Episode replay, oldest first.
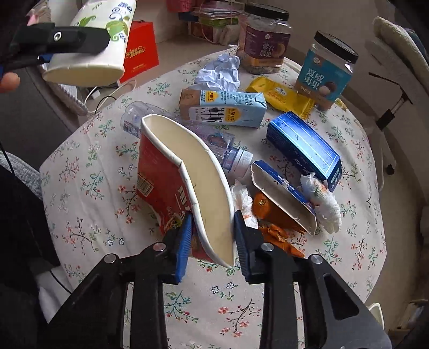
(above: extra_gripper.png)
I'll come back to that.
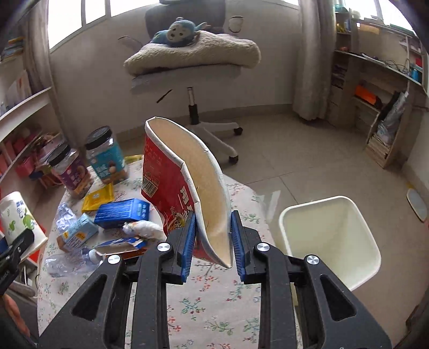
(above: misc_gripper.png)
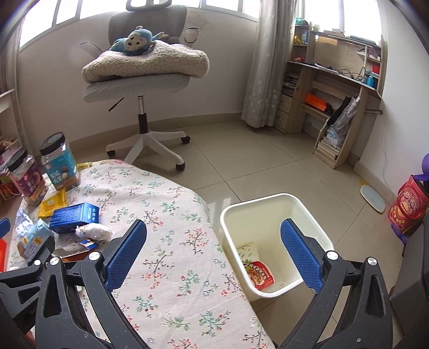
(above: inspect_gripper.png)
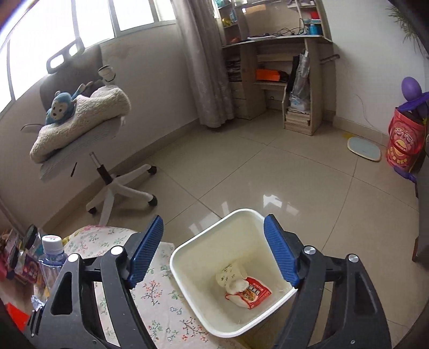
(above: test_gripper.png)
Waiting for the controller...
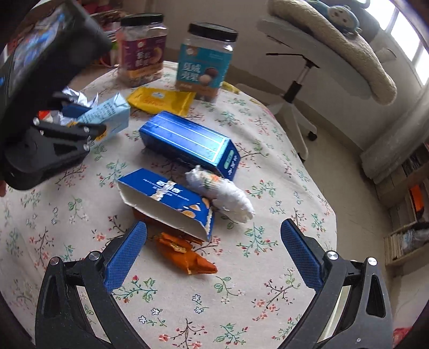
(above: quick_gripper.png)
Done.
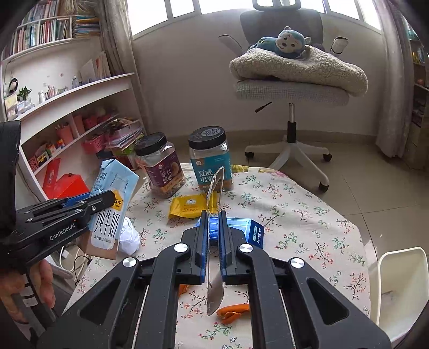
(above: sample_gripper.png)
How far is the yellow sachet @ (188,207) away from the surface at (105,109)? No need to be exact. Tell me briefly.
My estimate is 49 inches.

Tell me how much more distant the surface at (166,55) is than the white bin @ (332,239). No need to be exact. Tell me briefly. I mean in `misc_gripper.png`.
Close to 4 inches.

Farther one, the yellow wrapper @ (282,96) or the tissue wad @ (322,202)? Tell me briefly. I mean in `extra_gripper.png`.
I'd go with the yellow wrapper.

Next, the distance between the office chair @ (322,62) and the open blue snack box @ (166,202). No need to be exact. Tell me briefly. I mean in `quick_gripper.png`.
approx 22 inches

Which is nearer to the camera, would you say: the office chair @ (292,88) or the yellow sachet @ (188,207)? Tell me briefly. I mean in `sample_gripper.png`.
It looks like the yellow sachet is nearer.

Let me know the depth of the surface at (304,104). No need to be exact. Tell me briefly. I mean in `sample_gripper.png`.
40 inches, roughly.

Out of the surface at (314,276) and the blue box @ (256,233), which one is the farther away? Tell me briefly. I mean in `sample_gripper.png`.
Probably the blue box @ (256,233).

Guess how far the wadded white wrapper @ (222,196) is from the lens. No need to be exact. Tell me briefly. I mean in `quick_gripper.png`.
7 inches.

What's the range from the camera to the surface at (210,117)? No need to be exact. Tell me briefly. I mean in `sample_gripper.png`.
Looks like 49 inches.

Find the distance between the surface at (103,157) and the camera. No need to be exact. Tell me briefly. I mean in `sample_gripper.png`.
Somewhere near 45 inches.

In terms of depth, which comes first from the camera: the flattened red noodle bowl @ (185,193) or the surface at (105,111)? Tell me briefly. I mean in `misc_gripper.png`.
That would be the flattened red noodle bowl @ (185,193).

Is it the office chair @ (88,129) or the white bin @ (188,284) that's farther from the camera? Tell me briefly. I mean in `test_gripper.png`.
Farther: the office chair

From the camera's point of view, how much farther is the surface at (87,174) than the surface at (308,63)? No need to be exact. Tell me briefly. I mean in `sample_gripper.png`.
Around 27 inches, I think.

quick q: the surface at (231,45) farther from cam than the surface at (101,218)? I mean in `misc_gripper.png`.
yes

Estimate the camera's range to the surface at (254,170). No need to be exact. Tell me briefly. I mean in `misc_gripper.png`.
The surface at (254,170) sits about 33 inches away.

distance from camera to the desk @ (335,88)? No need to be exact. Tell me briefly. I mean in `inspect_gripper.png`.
Looks like 41 inches.

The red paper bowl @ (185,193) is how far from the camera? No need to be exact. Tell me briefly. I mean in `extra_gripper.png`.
I'd say 5 inches.

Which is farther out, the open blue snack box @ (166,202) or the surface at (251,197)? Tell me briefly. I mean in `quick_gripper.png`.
I'd go with the surface at (251,197).

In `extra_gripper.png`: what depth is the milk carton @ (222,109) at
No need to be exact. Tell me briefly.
8 inches.

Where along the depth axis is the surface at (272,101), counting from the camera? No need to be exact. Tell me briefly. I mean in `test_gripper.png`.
Somewhere near 59 inches.

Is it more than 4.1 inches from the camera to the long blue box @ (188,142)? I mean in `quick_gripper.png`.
yes

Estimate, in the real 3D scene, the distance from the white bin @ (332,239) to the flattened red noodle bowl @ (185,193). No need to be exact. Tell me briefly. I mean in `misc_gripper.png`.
18 inches or so.

